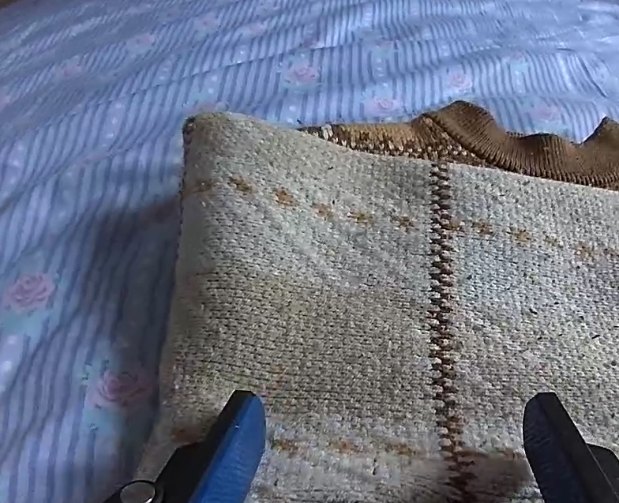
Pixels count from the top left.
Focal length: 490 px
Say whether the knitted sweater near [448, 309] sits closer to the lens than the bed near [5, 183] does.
yes
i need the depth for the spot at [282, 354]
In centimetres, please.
I'd say 12.8 cm.
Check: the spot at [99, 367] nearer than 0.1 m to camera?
no
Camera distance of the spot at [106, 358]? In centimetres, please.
15.2 cm from the camera.
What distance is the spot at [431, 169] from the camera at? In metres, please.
It's about 0.175 m away.
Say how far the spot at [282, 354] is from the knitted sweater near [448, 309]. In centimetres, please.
I'd say 5.1 cm.
